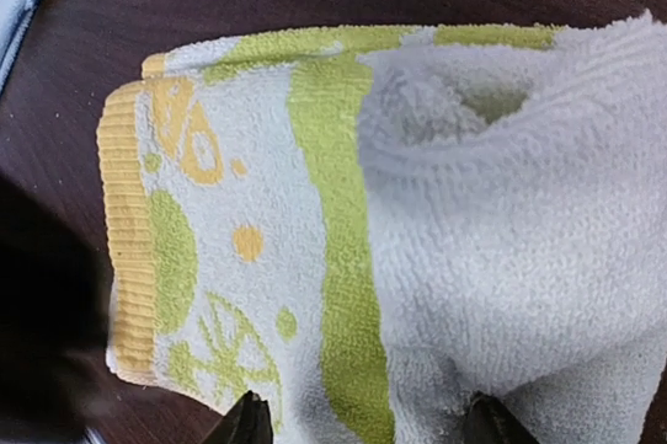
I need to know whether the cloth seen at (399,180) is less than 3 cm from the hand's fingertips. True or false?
false
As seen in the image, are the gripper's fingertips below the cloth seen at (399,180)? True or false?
true
